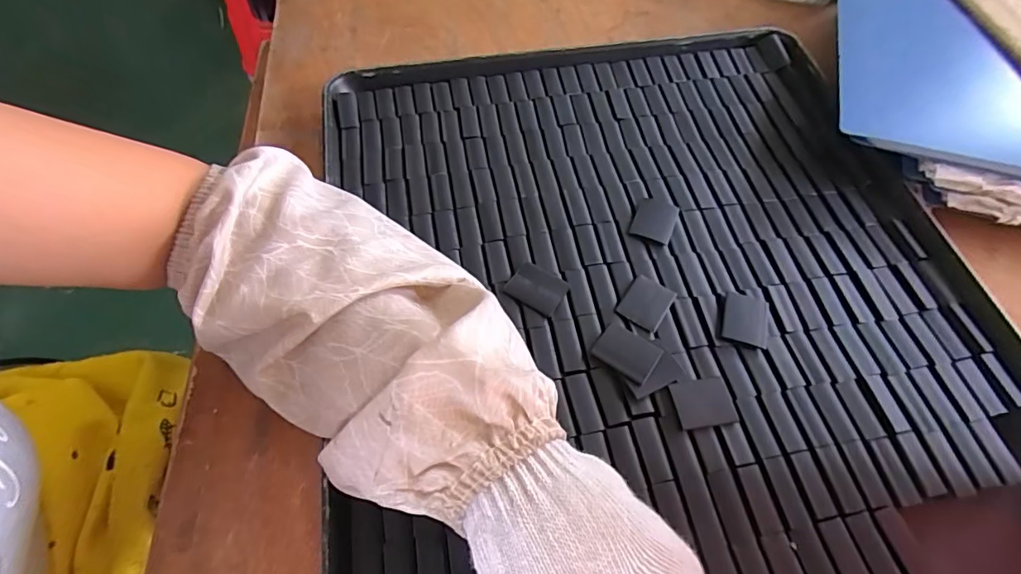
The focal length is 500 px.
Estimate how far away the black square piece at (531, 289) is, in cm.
30.5
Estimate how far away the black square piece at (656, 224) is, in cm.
33.3
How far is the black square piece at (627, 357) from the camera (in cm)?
28.4
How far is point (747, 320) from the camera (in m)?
0.295
